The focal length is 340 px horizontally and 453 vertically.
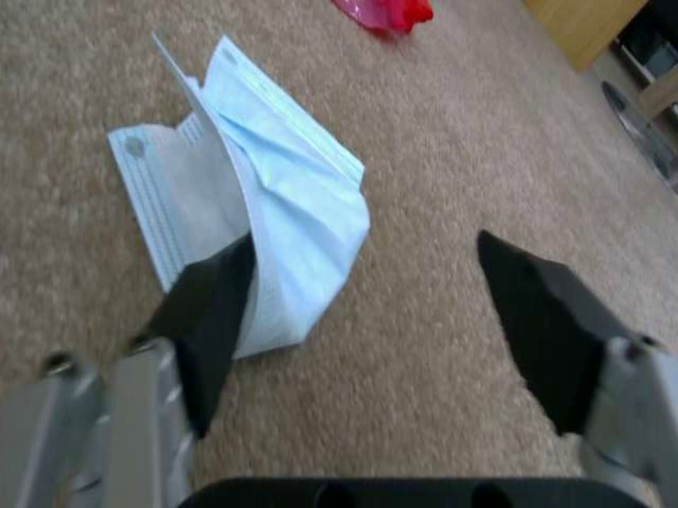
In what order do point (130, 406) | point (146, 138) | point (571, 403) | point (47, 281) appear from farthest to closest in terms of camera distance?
point (146, 138), point (47, 281), point (571, 403), point (130, 406)

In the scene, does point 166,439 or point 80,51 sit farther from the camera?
point 80,51

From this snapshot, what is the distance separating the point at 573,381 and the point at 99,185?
178 millimetres

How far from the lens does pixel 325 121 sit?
23.4 cm

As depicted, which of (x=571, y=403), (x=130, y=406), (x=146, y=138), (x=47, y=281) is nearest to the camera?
(x=130, y=406)

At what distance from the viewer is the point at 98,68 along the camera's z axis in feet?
0.546

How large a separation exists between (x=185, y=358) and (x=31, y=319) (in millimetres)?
77

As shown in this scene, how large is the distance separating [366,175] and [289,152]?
0.242 ft

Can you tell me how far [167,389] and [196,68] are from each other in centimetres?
16.4

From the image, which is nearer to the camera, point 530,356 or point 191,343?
point 191,343

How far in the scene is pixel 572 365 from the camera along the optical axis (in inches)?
3.45

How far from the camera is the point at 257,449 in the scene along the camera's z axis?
0.129m

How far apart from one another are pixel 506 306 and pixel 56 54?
0.210 m

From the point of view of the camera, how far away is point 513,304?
113 mm

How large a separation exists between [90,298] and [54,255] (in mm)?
18

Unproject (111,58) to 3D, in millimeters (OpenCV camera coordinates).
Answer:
(-116, -74, 172)

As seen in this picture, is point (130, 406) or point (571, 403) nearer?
point (130, 406)

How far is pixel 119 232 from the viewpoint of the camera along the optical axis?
140 millimetres

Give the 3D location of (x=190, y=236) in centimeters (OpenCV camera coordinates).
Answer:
(-6.6, -0.5, 15.0)

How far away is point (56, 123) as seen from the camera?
0.478ft

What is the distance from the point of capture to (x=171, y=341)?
0.079 meters

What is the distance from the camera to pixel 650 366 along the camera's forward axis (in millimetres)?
72

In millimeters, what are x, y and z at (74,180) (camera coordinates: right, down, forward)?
(-109, -23, 140)
